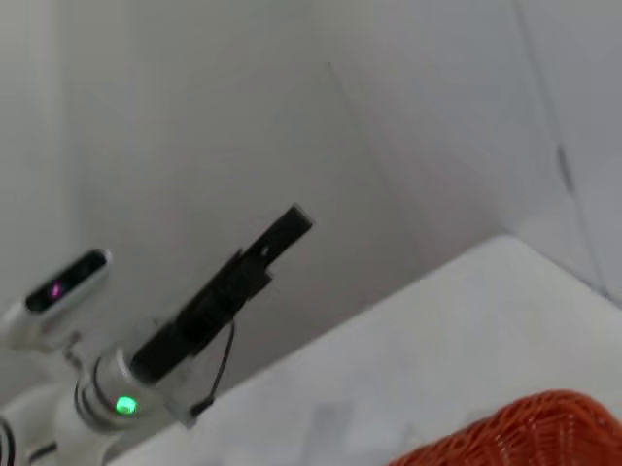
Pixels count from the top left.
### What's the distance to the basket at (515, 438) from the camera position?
Approx. 0.383 m.

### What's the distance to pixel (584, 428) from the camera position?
Approx. 0.368 m.

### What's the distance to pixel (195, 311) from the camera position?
Approx. 0.427 m.

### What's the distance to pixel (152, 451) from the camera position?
Approx. 0.679 m.

